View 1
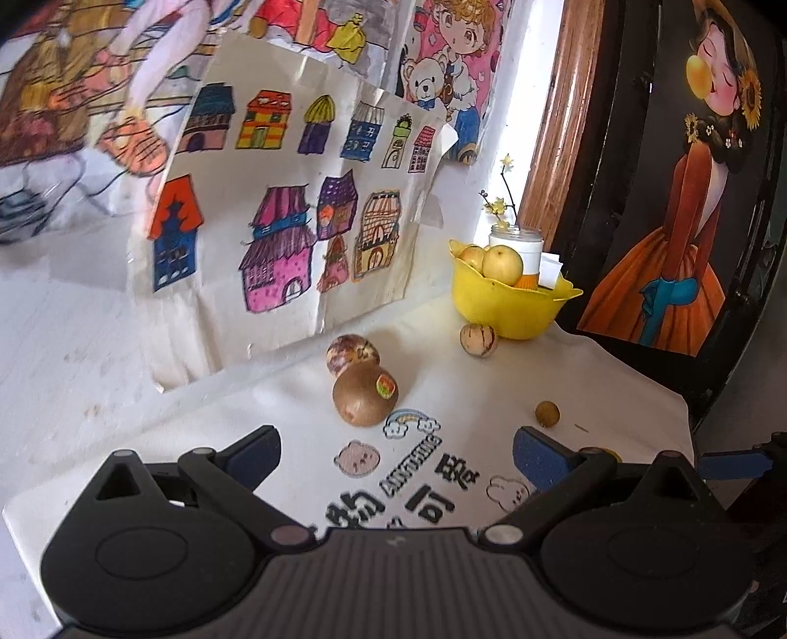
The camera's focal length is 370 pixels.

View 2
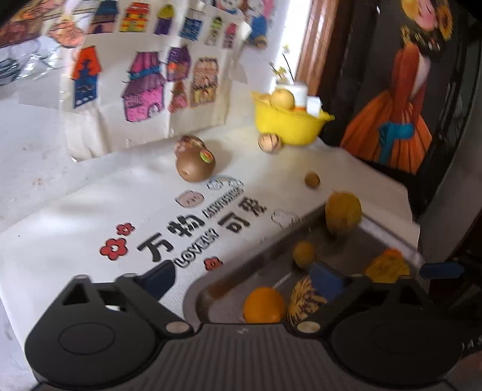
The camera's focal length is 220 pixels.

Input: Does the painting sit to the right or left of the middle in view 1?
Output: right
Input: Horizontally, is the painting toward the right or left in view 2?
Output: left
